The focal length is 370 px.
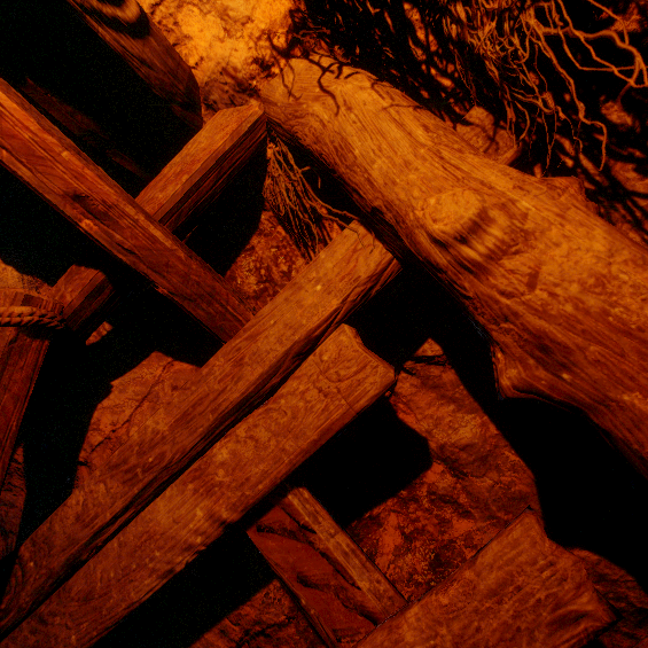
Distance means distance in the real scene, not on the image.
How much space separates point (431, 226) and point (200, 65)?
113 cm

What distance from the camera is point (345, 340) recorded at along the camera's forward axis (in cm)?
117

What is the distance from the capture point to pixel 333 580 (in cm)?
105

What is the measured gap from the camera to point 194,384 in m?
1.36

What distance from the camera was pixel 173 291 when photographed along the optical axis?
4.55 feet

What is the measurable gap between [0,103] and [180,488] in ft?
4.23

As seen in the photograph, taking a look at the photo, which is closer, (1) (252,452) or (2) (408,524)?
(1) (252,452)

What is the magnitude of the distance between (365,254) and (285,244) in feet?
2.01

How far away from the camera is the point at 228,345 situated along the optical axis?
1.35 metres

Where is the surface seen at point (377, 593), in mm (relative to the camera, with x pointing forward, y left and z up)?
(994, -151, -754)

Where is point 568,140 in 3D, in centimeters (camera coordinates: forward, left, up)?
(137, -92, 69)

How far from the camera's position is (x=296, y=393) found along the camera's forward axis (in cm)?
118

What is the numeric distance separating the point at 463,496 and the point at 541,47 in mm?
1408

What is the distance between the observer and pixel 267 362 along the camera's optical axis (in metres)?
1.26

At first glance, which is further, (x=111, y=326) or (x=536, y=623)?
(x=111, y=326)

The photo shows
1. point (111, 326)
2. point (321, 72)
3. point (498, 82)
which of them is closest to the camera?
point (498, 82)

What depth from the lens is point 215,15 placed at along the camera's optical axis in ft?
4.12

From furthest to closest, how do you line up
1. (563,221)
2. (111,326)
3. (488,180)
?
(111,326) > (488,180) > (563,221)

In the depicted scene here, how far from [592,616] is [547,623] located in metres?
0.09

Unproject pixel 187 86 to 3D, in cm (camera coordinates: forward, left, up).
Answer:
(142, 50, 88)

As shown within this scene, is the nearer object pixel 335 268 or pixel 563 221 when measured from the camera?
pixel 563 221

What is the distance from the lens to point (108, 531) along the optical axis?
4.45 feet

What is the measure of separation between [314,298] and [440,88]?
104cm
